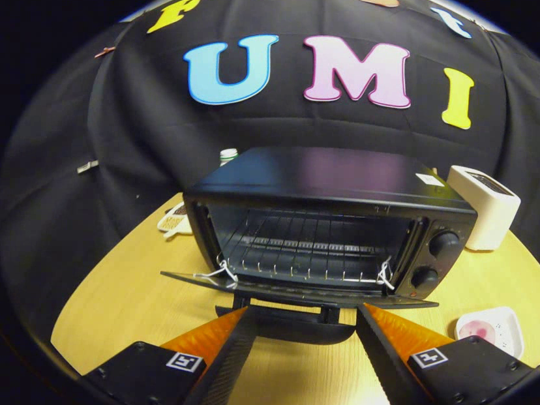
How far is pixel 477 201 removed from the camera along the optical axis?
297mm

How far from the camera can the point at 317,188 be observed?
205 millimetres

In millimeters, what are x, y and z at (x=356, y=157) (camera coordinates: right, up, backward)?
(132, 84, -310)

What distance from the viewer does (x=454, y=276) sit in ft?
0.84

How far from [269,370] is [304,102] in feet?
2.46

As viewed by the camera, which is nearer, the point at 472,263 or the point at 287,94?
the point at 472,263

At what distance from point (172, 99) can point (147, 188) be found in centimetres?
40.6

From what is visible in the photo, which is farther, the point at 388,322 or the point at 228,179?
the point at 228,179

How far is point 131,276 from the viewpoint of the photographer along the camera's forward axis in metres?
0.34

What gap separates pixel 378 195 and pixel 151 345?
0.714 feet

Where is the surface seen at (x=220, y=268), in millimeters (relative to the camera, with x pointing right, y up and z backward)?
(-72, -103, -281)

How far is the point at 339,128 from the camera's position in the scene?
0.64 m

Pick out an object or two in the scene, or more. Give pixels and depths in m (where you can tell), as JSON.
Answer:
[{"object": "wire rack", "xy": [302, 244]}, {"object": "black toaster oven", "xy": [334, 194], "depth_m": 0.190}, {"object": "small white dish", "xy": [507, 322]}, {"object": "white box-shaped appliance", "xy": [488, 207], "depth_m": 0.261}, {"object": "small packet", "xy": [174, 219], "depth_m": 0.515}, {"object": "wooden table", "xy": [132, 299]}]

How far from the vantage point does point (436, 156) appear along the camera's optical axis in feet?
2.05

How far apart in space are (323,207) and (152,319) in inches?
12.77

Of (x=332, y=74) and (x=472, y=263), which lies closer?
(x=472, y=263)

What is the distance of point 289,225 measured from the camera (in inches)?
14.42

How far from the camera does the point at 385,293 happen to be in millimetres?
227
